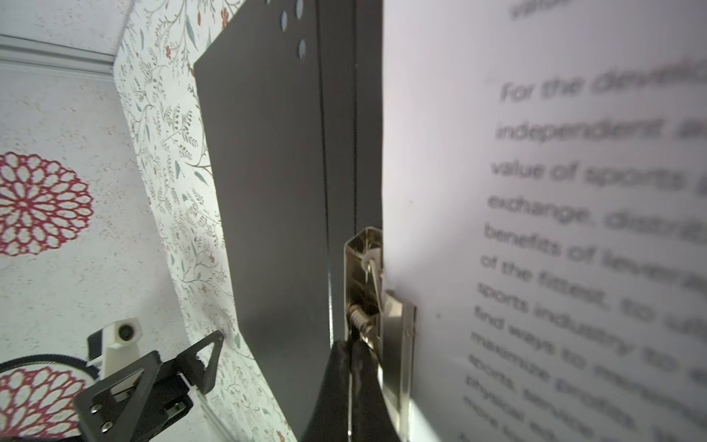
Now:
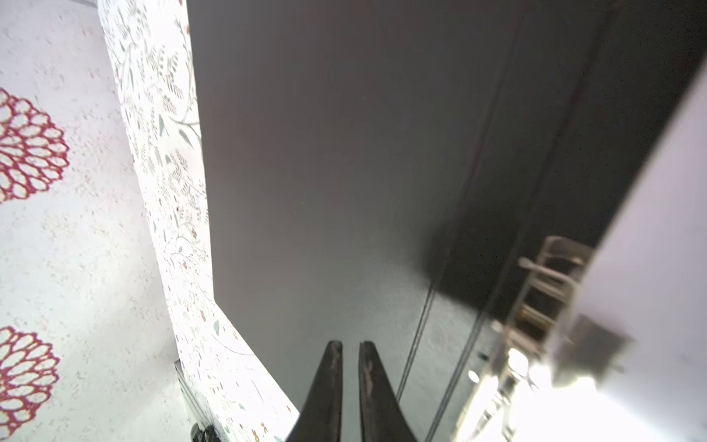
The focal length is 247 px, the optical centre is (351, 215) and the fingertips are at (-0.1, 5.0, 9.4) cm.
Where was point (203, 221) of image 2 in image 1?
[219, 246]
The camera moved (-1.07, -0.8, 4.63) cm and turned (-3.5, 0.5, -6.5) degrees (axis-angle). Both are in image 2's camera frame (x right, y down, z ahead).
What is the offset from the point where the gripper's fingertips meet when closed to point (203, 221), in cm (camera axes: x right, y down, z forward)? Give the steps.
Same point in image 1: (219, 246)
Lens distortion: small, but non-square pixels can throw off triangulation
Depth ≈ 27.8 cm
Right of the camera = (x - centre x) * depth / focal length = (203 - 351) * 27.8 / 247 = -16.7 cm
Down from the camera = (y - centre y) * depth / focal length = (221 - 215) * 27.8 / 247 = 0.7 cm
Offset = (right, down, depth) - fingertips = (-16.7, 0.7, 27.8) - (-0.1, 5.0, 9.4) = (-16.6, -4.3, 18.4) cm
Between the fingers? no
